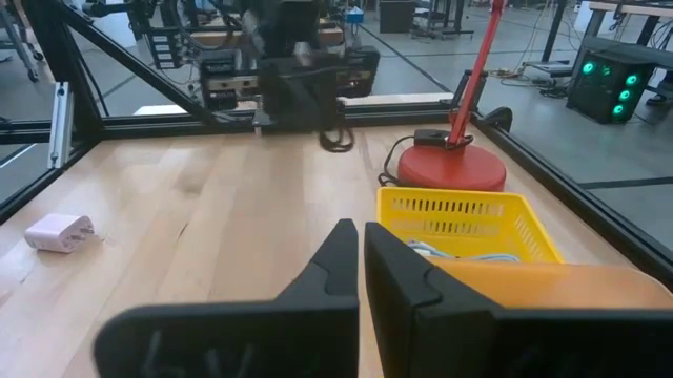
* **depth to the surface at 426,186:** 18 inches
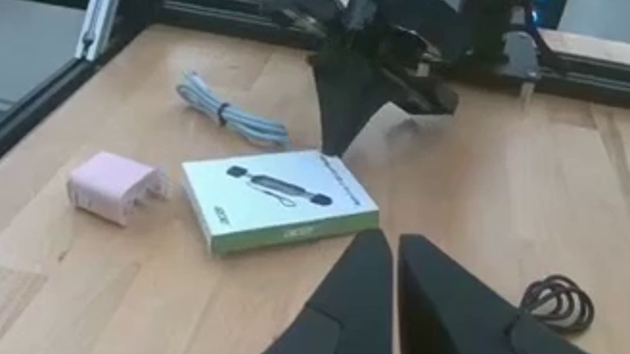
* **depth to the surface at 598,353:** 14 inches
